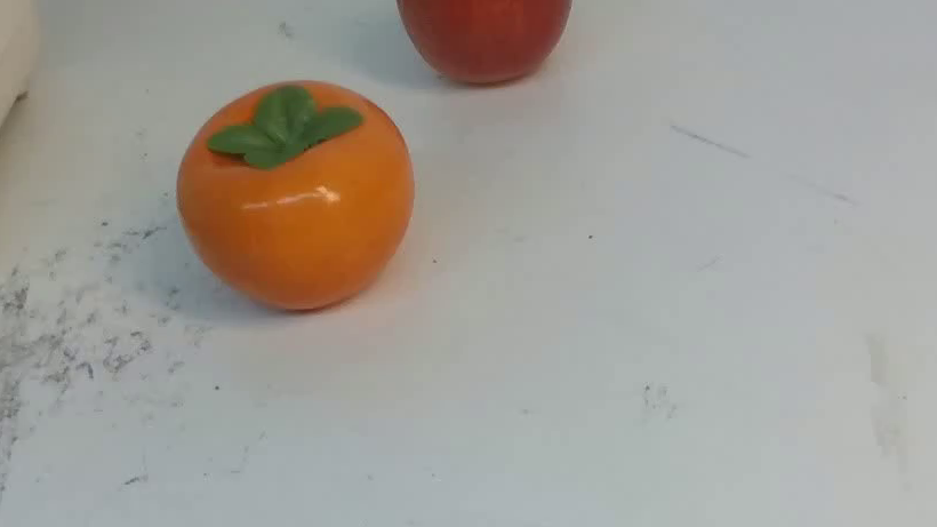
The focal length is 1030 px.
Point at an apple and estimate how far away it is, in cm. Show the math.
Position in the image: (482, 23)
Opposite edges: (408, 32), (562, 32)
Size in the image = 562 - 408 = 154 px
True size ~ 6.9 cm
Distance = focal length * true size / size in the image = 1030 * 6.9 / 154 = 46.1 cm
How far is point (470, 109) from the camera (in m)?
0.471
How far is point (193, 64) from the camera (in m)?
0.549
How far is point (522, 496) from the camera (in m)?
0.296
